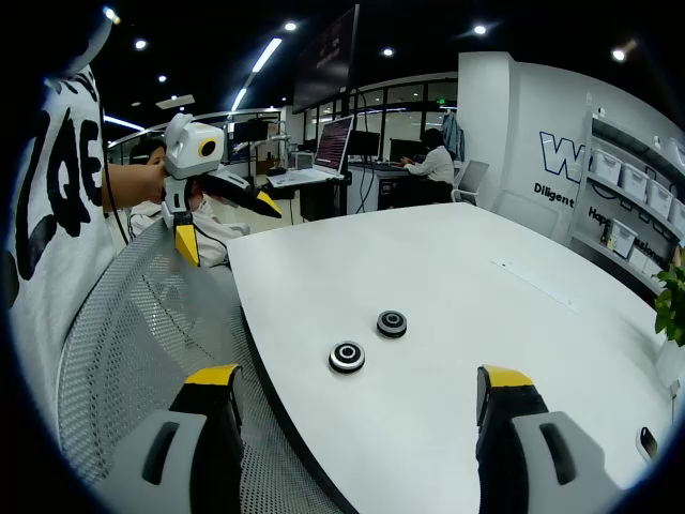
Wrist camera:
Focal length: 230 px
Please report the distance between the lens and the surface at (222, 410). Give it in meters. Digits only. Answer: 0.079
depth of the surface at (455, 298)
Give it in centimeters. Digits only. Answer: 39.1
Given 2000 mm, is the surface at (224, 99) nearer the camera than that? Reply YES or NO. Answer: NO.
